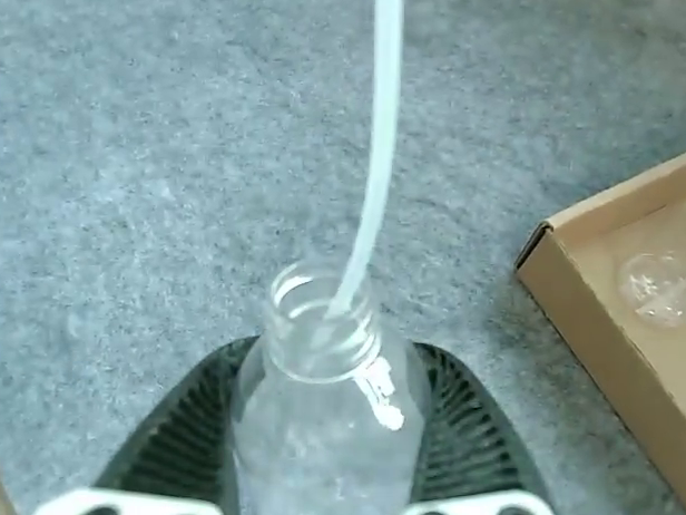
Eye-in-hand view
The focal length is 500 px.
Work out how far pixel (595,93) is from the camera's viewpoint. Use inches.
About 11.9 in.

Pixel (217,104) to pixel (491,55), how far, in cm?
About 17.3 cm.

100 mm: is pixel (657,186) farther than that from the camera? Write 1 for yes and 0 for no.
1

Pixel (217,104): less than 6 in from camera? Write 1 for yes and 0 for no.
0

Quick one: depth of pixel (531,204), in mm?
About 261 mm.

